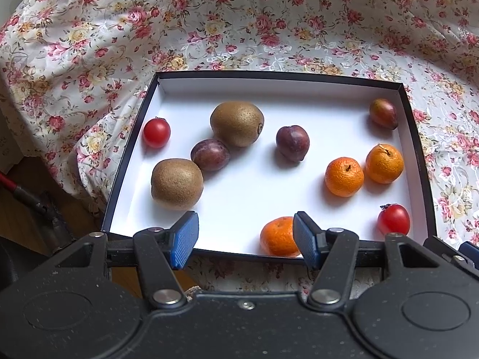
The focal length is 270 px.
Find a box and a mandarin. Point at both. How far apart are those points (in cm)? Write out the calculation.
Box: pixel (405, 150), depth ≈ 27.5 cm
Mandarin: pixel (277, 236), depth ≈ 22.0 cm
Offset in the image plane ≈ 17.3 cm
Depth offset = 27.5 - 22.0 = 5.5 cm
Total distance = √(offset in the image plane² + depth offset²) = √(17.3² + 5.5²) = 18.2 cm
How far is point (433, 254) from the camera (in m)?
0.072
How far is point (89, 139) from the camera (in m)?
0.324
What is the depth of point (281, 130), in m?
0.277
